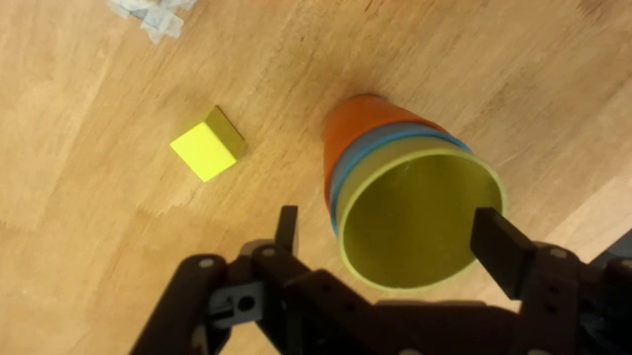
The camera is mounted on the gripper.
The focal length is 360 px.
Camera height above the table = 24.8cm
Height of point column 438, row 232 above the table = 9.3cm
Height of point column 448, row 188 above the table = 7.6cm
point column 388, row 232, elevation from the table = 8.1cm
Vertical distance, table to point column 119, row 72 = 0.0cm
